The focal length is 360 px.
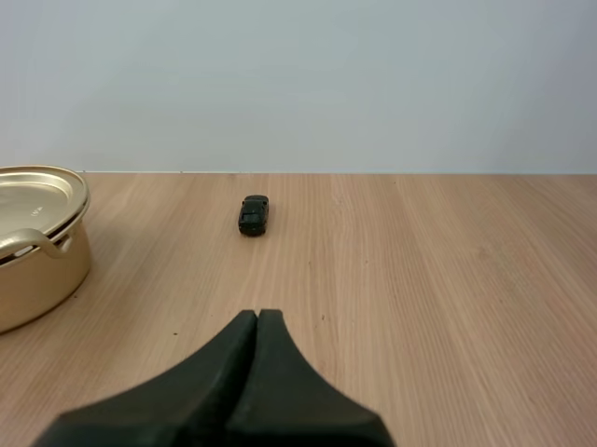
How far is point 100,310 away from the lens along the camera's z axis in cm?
29.0

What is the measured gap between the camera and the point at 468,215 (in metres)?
0.398

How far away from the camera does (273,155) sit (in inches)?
18.73

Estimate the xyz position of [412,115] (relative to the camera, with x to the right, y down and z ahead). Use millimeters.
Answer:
(136, -136, 439)

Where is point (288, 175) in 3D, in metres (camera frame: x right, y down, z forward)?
(-0.016, -0.069, 0.484)

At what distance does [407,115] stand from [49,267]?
0.397 m

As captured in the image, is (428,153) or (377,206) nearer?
(377,206)

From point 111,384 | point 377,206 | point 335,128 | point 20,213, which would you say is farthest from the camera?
point 335,128

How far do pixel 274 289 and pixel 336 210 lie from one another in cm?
14.0

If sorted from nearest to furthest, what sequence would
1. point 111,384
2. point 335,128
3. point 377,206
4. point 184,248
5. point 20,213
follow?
point 111,384
point 20,213
point 184,248
point 377,206
point 335,128

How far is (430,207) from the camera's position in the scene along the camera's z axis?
0.414 m

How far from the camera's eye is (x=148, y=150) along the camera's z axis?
0.477 meters

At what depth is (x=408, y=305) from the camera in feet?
0.955

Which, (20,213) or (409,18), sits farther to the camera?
(409,18)

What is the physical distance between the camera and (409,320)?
278mm

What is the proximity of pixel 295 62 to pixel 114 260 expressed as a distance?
0.285 meters

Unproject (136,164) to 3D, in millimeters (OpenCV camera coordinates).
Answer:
(-224, -86, 490)

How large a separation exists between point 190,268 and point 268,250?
0.243ft

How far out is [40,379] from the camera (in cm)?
24.0

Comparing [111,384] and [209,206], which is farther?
[209,206]

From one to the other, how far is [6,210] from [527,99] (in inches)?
21.07

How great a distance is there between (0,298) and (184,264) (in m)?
0.134

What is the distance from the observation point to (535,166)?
1.552 feet
